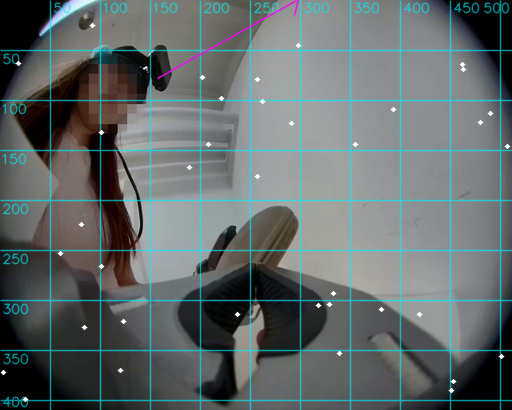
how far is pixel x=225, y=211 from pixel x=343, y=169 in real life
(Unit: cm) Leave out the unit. 105
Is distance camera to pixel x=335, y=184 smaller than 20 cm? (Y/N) N
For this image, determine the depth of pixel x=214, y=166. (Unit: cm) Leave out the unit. 129
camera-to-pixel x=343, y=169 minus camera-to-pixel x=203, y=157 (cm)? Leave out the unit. -90
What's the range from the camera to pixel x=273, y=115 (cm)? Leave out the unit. 57
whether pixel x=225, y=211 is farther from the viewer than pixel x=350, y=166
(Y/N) Y
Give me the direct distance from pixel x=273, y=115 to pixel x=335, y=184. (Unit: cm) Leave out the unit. 49
